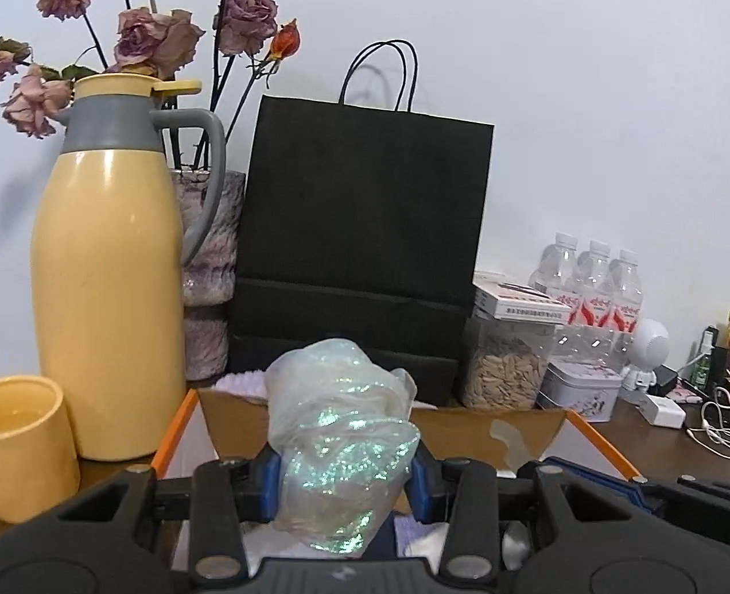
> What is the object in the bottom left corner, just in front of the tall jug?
It is a yellow mug.
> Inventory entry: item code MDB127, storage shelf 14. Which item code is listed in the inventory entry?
The item code listed is MDB127.
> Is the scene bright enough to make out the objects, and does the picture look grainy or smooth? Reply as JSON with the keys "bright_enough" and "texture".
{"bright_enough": true, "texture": "grainy"}
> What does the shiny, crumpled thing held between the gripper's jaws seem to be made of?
Thin iridescent plastic film or fabric
> Which of the two, the crumpled iridescent plastic wrapper at <338, 443> or the yellow thermos at <109, 300>, is further from the camera?
The yellow thermos.
